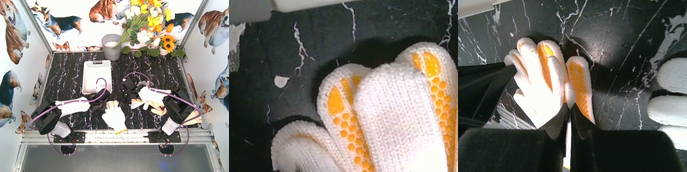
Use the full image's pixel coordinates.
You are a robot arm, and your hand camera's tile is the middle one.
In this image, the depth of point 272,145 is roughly 143 millimetres.
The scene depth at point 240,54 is 134 millimetres.
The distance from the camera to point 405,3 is 149 millimetres.
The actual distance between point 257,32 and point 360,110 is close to 50 millimetres.
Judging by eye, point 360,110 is 138 millimetres from the camera.
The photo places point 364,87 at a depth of 136 millimetres.
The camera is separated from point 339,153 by 145 millimetres.
